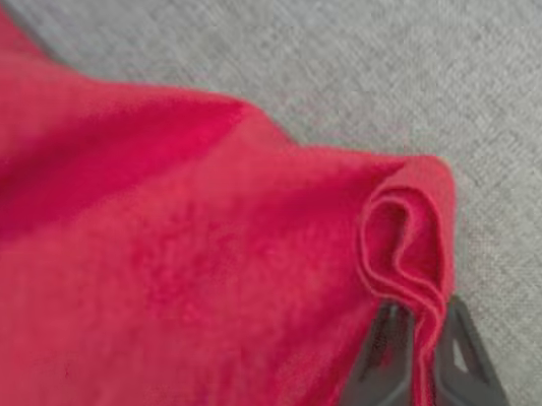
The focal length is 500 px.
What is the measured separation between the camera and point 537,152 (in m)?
0.103

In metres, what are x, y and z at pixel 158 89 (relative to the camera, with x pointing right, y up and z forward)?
(-0.022, 0.022, 0.112)

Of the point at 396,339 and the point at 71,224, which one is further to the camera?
the point at 71,224

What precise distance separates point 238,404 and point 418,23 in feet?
0.302

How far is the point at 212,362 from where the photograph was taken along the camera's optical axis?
0.363 ft

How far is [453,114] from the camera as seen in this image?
0.352ft

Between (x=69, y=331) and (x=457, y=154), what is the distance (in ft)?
0.297

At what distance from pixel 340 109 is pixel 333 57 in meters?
0.012

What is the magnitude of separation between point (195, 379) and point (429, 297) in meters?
0.054

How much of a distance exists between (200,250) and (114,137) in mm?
29

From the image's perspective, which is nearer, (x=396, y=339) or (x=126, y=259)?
(x=396, y=339)

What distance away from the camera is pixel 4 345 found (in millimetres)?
117

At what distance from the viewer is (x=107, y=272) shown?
0.116 metres

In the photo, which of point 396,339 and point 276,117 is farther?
point 276,117

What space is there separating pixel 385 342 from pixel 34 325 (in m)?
0.075

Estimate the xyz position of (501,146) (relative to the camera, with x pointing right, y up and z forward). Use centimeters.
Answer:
(5.0, 1.3, 10.4)

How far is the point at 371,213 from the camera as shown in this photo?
0.101 m

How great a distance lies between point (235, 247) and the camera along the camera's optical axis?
111mm

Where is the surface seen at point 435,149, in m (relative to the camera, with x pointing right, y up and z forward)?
(0.036, 0.012, 0.107)

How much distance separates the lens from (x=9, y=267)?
118mm

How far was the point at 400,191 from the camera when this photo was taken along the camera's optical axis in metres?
0.098
